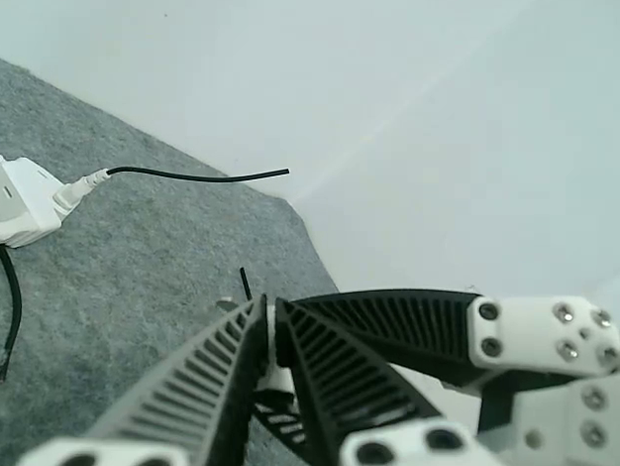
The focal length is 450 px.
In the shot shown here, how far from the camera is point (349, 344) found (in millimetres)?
105

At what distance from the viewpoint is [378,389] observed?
0.092 metres

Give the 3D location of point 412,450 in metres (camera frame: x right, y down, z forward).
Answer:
(0.016, 0.034, 0.071)

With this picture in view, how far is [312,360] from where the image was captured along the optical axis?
10.3 cm

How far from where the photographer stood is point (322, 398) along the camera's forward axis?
9.2 centimetres

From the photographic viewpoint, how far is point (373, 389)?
0.092m

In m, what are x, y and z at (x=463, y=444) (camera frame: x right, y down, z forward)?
(0.024, 0.034, 0.072)

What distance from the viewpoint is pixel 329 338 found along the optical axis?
0.110m

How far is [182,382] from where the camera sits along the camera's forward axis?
0.092 m

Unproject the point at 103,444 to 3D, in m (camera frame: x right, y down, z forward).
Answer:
(-0.034, 0.035, 0.074)

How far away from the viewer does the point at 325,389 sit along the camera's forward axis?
3.70 inches

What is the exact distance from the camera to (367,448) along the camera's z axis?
7.2 centimetres

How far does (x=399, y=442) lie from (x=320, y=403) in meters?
0.022
